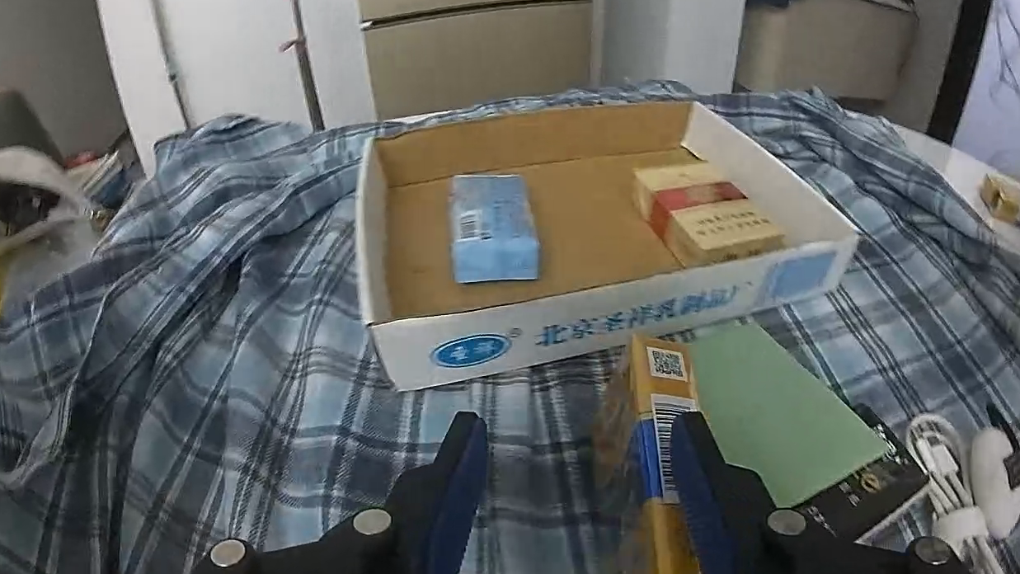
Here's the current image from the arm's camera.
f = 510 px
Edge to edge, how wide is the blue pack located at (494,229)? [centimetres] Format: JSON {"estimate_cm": 4.3}
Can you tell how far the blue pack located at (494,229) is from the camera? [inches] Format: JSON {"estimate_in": 9.7}
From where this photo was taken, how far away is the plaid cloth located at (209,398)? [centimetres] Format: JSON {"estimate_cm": 19.2}
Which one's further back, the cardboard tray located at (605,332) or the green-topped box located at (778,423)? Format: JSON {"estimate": "cardboard tray"}
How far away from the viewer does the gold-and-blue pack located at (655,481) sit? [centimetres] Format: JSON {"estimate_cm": 11.5}
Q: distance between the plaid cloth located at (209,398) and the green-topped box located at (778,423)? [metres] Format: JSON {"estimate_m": 0.252}
